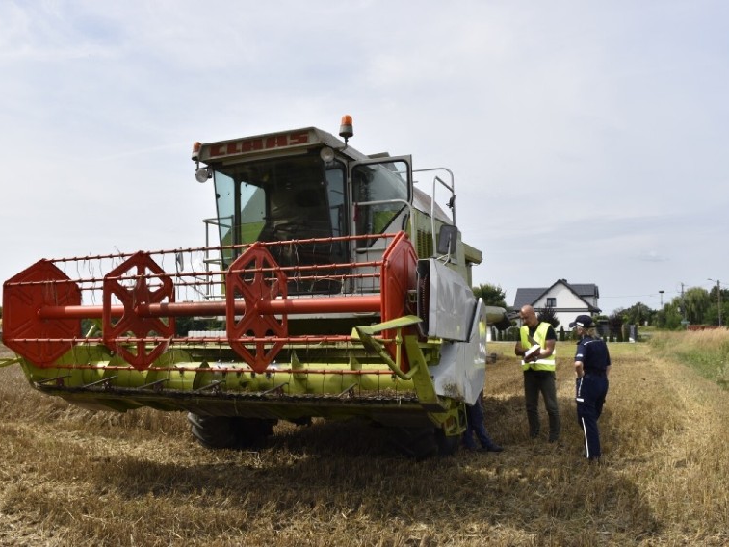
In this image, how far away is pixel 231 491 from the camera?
15.1 ft

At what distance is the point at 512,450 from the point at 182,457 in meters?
2.85

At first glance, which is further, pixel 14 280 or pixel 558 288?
pixel 558 288

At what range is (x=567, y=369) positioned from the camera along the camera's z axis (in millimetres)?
15935

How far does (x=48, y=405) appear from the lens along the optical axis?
824 cm

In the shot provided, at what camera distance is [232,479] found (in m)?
4.98

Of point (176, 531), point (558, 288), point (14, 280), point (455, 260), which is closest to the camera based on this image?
point (176, 531)

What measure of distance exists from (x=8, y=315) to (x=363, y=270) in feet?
8.74

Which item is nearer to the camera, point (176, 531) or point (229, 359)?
point (176, 531)

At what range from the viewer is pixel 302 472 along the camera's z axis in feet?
16.6

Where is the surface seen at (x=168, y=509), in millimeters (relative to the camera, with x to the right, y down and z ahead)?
(-1164, 1400, 4065)

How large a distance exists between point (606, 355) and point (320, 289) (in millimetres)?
2511

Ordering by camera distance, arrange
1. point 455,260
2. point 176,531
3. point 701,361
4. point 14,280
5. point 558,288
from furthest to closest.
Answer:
point 558,288 > point 701,361 > point 455,260 > point 14,280 > point 176,531

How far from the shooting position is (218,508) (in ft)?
13.9

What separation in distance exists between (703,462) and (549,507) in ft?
4.66

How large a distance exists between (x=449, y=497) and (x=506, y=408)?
4.08 m

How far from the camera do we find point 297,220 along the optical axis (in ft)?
19.0

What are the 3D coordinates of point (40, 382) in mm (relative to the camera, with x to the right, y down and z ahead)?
(-2365, 799, 5009)

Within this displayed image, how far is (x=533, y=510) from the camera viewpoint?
4.27 m

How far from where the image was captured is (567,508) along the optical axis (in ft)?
14.0

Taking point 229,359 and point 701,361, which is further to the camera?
point 701,361

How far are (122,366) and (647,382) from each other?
895cm

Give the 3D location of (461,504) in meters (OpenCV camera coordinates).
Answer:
(0.62, 1.48, 4.41)
